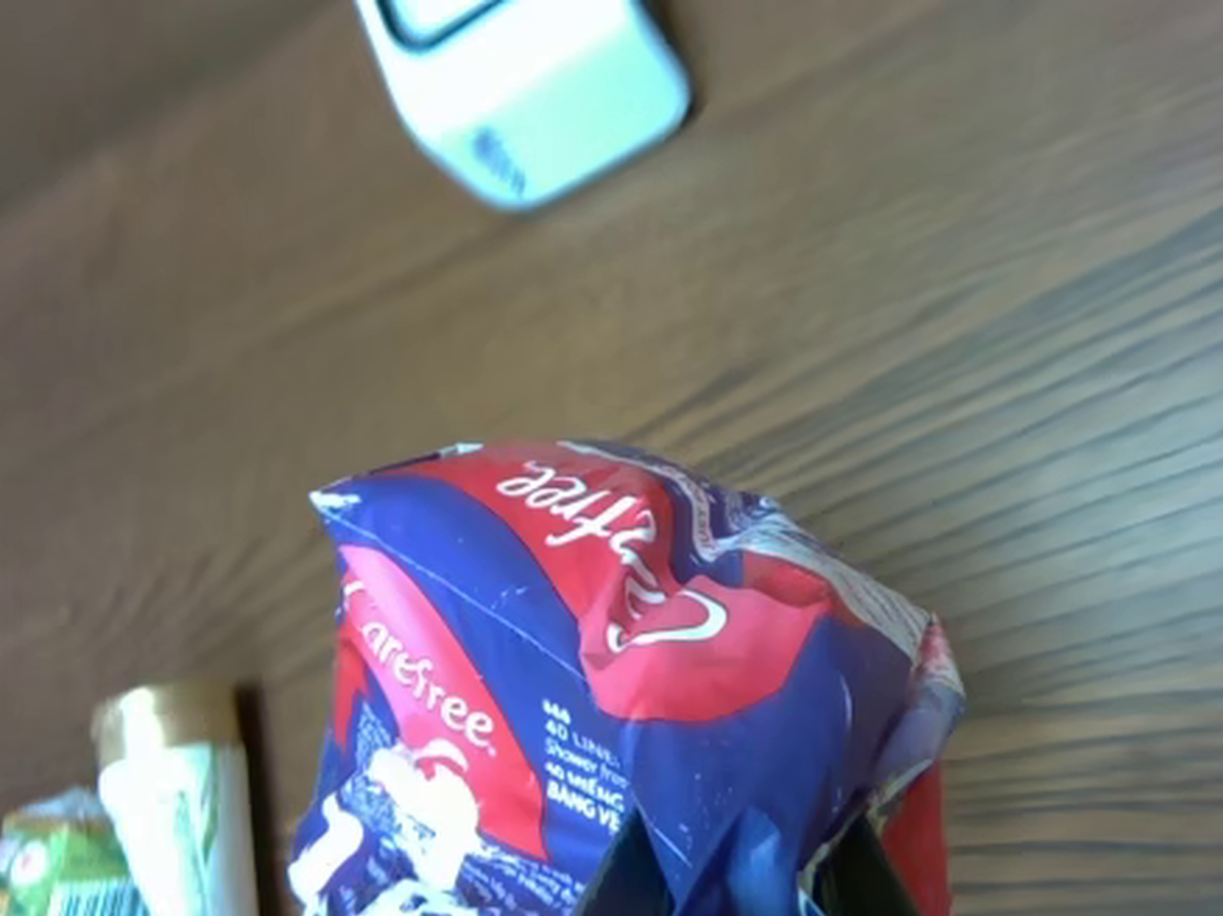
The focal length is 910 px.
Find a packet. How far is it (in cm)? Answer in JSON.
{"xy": [626, 666], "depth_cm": 8.9}
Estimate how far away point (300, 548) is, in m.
0.372
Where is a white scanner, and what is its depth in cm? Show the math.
Position in the image: (540, 87)
Edge pixels: (397, 104), (688, 104)
Size in the image = 688 − 397 = 291 px
Actual size ≈ 9.9 cm
Distance from the camera = focal length × actual size ÷ size in the image = 910 × 9.9 ÷ 291 = 31.0 cm
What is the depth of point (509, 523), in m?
0.111
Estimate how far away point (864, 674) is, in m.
0.089
